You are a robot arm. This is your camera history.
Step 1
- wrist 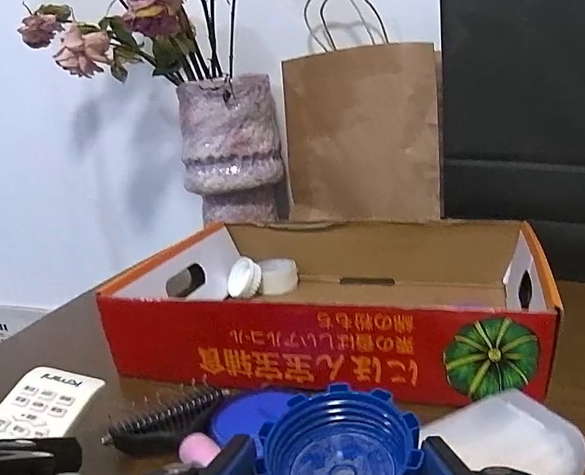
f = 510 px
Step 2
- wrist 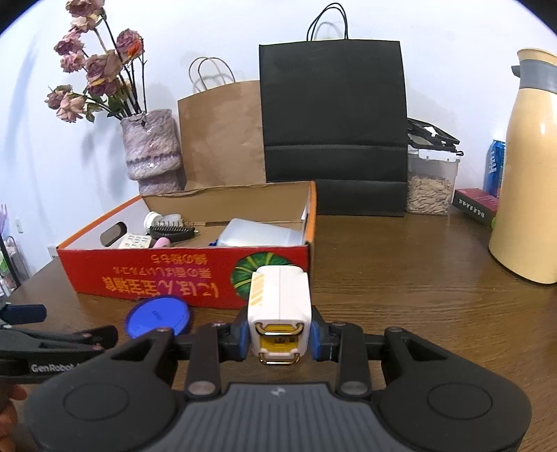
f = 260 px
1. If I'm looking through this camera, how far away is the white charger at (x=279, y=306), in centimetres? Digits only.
12.1
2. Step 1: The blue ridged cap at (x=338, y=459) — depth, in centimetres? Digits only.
13.4
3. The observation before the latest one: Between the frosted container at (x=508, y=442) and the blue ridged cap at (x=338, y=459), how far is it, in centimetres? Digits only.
11.1
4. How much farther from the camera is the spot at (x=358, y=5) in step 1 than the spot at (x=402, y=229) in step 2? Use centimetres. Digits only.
24.6
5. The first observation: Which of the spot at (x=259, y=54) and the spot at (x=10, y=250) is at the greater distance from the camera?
spot at (x=10, y=250)
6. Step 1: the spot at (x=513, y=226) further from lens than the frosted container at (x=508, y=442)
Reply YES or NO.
YES
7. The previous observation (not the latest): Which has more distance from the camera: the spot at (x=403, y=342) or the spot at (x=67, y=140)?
spot at (x=67, y=140)
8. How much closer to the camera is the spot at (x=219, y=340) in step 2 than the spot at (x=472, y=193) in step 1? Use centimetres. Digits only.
43.1
